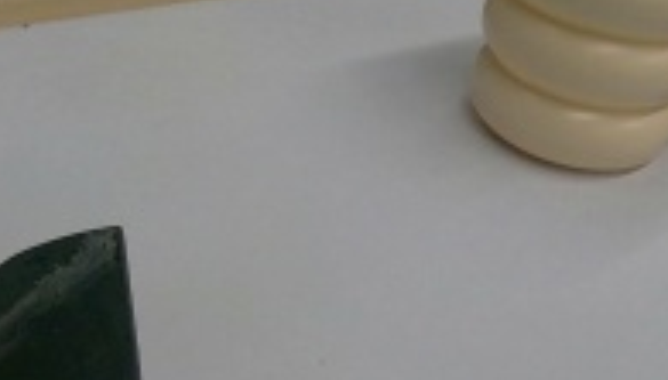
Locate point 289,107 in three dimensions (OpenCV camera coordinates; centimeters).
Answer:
(-1.9, -3.8, 34.9)

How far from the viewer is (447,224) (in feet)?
0.959

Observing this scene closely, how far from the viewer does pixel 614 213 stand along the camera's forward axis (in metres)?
0.307

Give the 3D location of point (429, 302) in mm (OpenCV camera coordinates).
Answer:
(34, 39, 256)

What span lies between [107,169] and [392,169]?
0.113 metres

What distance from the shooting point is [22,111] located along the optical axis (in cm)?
32.7

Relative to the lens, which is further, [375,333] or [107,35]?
[107,35]

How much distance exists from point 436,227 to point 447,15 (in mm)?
208

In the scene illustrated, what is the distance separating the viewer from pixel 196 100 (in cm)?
34.6

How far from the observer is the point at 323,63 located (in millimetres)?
387

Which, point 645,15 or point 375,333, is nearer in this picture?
point 375,333

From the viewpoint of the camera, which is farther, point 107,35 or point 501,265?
point 107,35

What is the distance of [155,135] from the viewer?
0.322m

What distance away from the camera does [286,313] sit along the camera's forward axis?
0.812ft

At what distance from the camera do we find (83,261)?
0.263 ft

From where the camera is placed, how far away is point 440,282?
26.5cm

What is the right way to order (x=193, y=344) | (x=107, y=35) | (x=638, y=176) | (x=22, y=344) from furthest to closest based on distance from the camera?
(x=107, y=35) > (x=638, y=176) > (x=193, y=344) > (x=22, y=344)

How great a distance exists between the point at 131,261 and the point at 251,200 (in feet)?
0.173

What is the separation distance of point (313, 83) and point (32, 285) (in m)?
0.301

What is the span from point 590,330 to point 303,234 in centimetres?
11.0

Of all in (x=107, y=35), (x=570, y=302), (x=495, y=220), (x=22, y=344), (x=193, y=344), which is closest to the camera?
(x=22, y=344)

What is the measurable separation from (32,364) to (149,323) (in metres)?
0.174

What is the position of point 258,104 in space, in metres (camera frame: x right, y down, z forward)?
(-0.033, -0.039, 0.348)
